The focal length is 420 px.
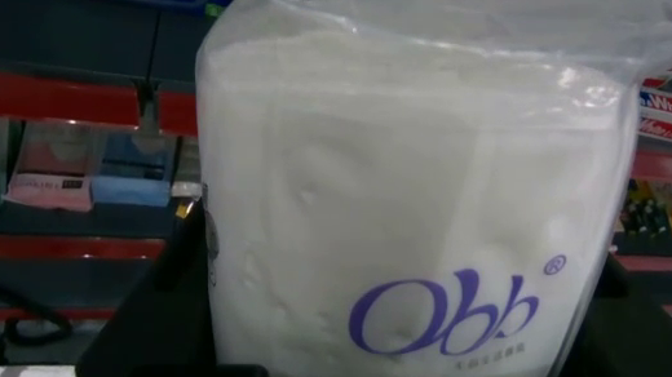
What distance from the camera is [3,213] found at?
2.112 feet

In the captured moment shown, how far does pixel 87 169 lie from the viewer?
67.3 cm

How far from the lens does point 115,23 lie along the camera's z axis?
1.187 feet

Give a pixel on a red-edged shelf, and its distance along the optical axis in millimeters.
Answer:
[31, 91], 334 millimeters

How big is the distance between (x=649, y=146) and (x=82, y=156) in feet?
2.619

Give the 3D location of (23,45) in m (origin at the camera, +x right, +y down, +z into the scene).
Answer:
(-0.249, -0.114, 0.332)

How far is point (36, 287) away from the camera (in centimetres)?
93.8

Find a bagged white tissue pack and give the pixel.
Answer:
(418,196)

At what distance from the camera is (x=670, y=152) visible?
0.490m

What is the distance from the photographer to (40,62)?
33.0cm

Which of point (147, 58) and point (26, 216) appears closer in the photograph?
point (147, 58)

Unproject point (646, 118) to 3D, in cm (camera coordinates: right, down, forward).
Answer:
(34.5, -7.8, 46.3)

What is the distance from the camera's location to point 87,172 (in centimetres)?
67.2

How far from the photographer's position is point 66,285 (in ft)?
3.121

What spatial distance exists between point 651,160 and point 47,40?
0.632 m

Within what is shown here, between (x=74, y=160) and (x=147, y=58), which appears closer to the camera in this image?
(x=147, y=58)

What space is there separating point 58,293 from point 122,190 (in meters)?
0.445

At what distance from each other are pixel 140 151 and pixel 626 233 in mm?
1028

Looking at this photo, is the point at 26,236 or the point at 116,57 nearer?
the point at 116,57
